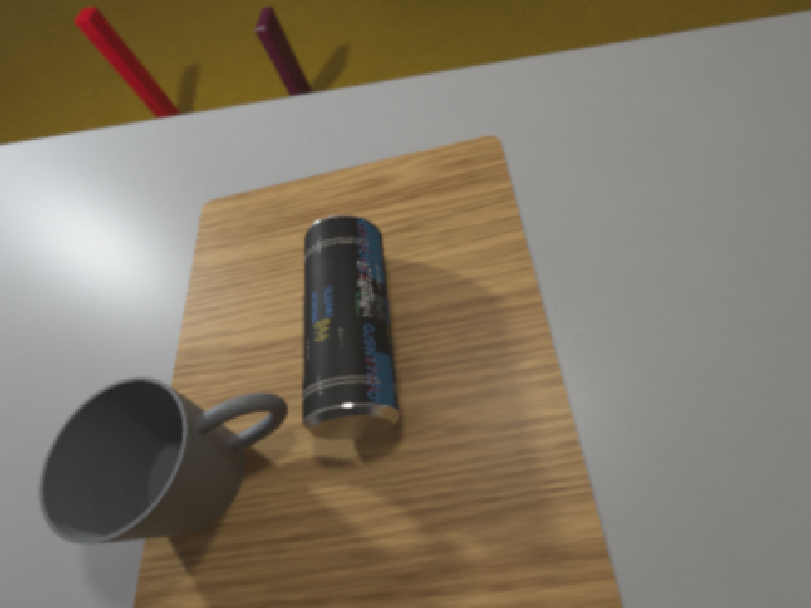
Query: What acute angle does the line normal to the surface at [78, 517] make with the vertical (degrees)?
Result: 84
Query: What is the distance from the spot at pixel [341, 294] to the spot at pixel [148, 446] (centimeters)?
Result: 15.6
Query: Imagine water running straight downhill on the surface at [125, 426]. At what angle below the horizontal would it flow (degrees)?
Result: 83
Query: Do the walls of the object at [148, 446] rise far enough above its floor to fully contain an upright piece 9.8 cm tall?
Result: no
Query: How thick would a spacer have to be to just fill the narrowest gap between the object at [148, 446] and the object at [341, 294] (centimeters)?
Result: 0.9
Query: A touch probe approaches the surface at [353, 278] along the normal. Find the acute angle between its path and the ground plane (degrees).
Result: 62
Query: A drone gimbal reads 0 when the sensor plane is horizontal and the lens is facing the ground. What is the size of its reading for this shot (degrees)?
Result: 31
